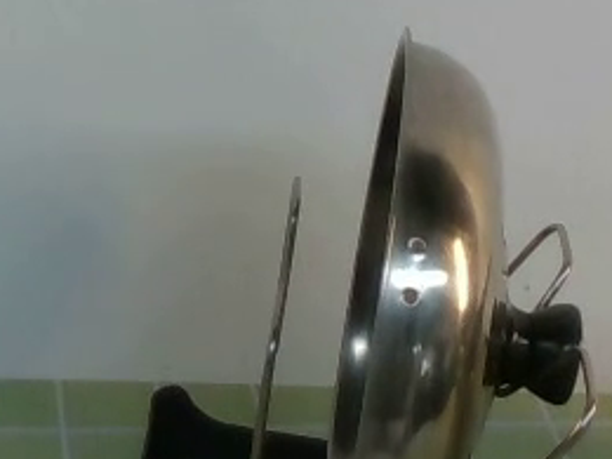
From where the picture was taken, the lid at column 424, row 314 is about 17 inches away.
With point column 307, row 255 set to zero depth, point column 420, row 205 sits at -9 inches.
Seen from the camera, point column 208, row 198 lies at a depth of 25 inches.
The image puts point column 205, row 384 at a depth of 28 inches.
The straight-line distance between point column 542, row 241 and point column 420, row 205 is 11 inches.
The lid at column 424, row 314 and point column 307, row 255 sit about 10 inches from each other.
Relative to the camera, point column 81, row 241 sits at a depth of 25 inches.
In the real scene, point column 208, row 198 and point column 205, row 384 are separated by 4 inches, point to point.
